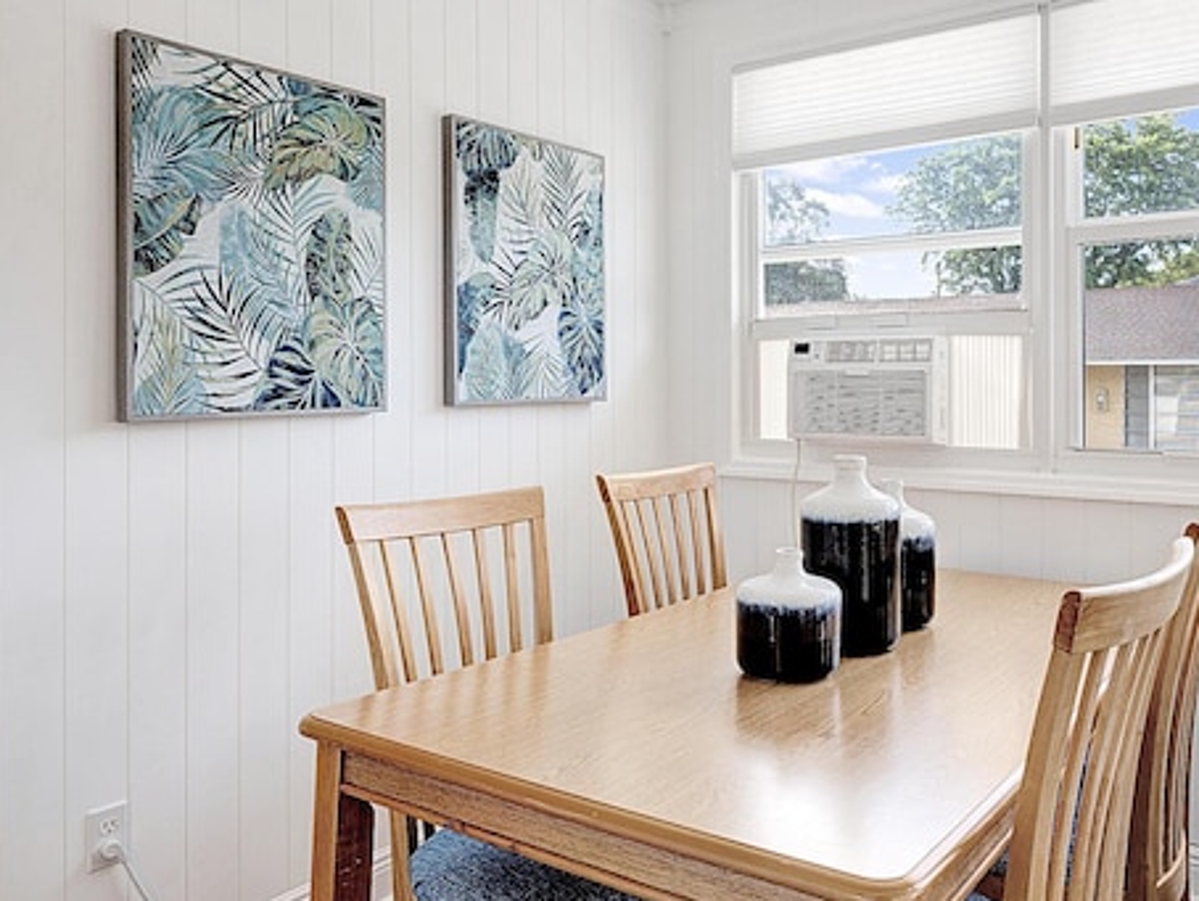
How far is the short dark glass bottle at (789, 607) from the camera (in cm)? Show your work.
Endpoints: (788, 547), (788, 684)
True span ≈ 22.0 cm
Apparent span = 684 - 547 = 137 px
Focal length ≈ 1010 px
Depth = focal length × true span / apparent span = 1010 × 22.0 / 137 = 162.2 cm
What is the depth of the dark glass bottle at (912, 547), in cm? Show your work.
Endpoints: (898, 480), (922, 630)
True span ≈ 30.1 cm
Apparent span = √((922 - 898)² + (630 - 480)²) = 152 px
Depth = focal length × true span / apparent span = 1010 × 30.1 / 152 = 200.0 cm
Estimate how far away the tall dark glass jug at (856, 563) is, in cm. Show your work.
Endpoints: (850, 455), (850, 657)
True span ≈ 36.0 cm
Apparent span = 657 - 455 = 202 px
Depth = focal length × true span / apparent span = 1010 × 36.0 / 202 = 180.0 cm
